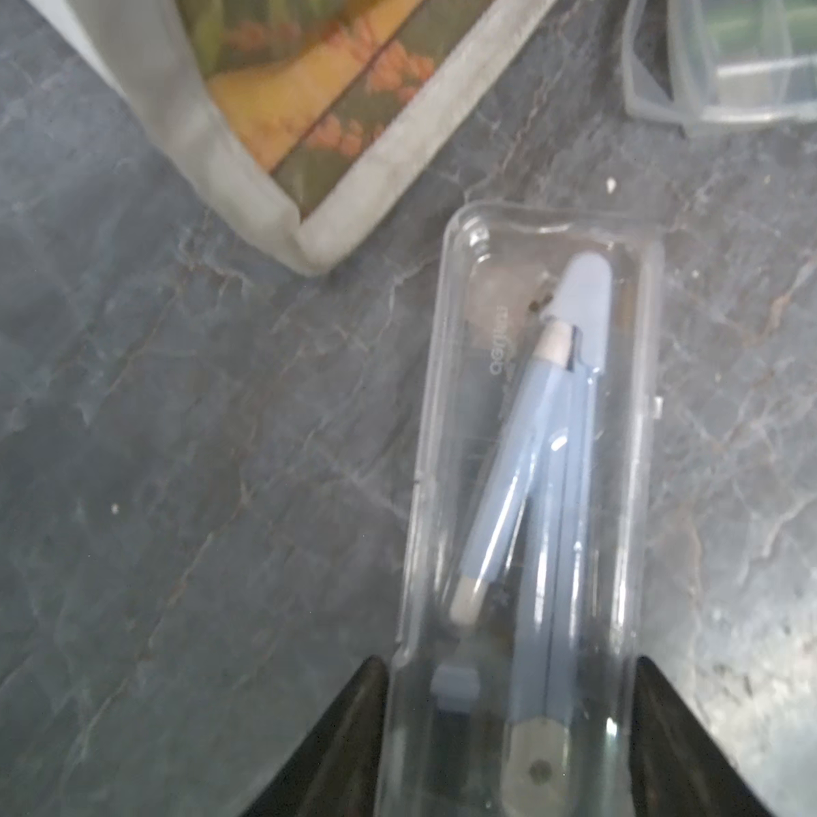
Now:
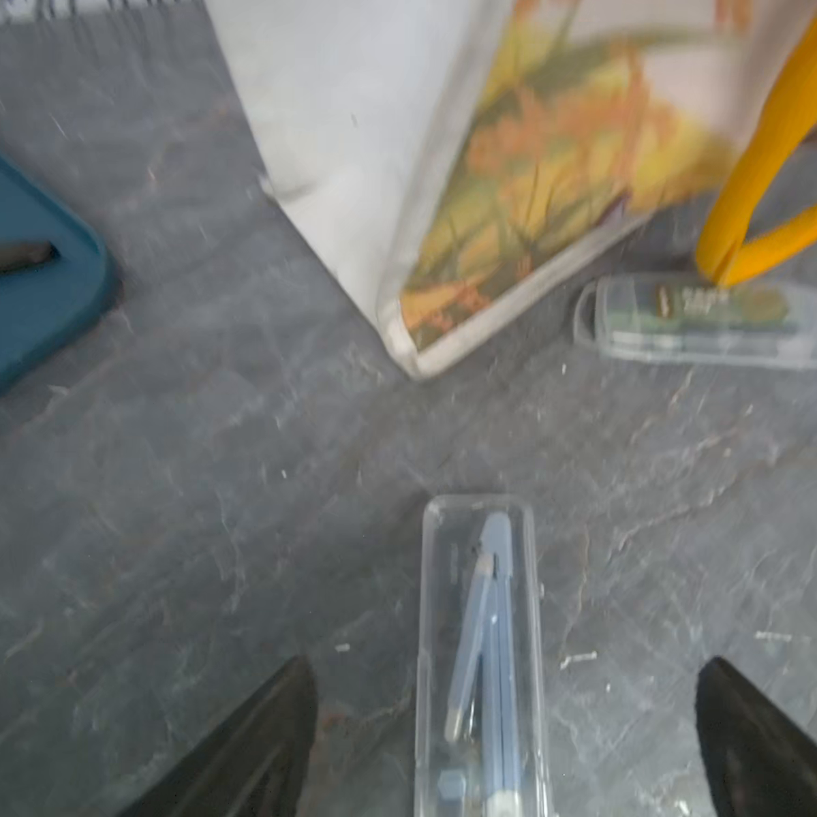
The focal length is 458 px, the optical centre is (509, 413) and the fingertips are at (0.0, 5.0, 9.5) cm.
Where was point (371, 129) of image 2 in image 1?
out of view
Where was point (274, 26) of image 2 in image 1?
out of view
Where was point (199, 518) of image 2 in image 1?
out of view
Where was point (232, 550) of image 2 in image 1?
[60, 659]
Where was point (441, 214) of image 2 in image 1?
out of view
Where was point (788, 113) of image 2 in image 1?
out of view
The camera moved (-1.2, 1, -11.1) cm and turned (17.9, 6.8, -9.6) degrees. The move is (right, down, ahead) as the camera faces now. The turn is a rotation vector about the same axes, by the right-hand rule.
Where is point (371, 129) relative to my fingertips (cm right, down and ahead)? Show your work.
In image 1: out of view, so can't triangulate
Depth by eye ≈ 21.3 cm
Right of the camera ≈ -6.4 cm
Down from the camera ≈ -12.4 cm
Offset = (right, down, depth) - fingertips = (-6.4, -12.4, 21.3) - (0.0, 5.0, 9.5) = (-6.4, -17.4, 11.8) cm
Between the fingers? no
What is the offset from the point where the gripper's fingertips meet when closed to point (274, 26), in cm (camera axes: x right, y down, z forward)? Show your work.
In image 1: out of view, so can't triangulate
Depth by eye ≈ 16.2 cm
Right of the camera ≈ -8.3 cm
Down from the camera ≈ -12.9 cm
Offset = (right, down, depth) - fingertips = (-8.3, -12.9, 16.2) - (0.0, 5.0, 9.5) = (-8.3, -17.9, 6.7) cm
Between the fingers? no
